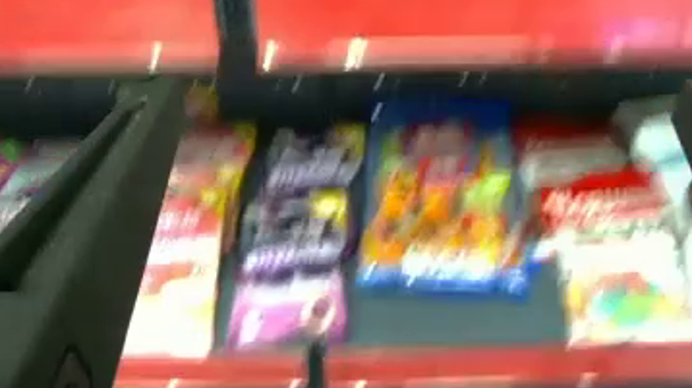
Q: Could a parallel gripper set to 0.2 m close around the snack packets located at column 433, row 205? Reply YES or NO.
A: YES
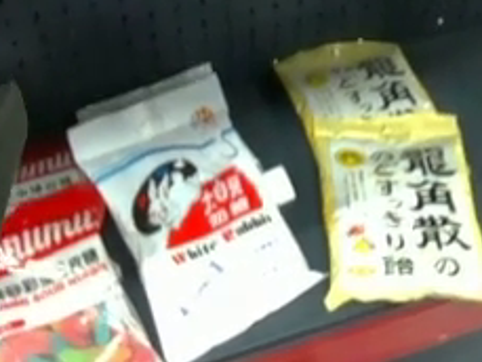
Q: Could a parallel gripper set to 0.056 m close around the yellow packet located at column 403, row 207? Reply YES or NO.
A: NO
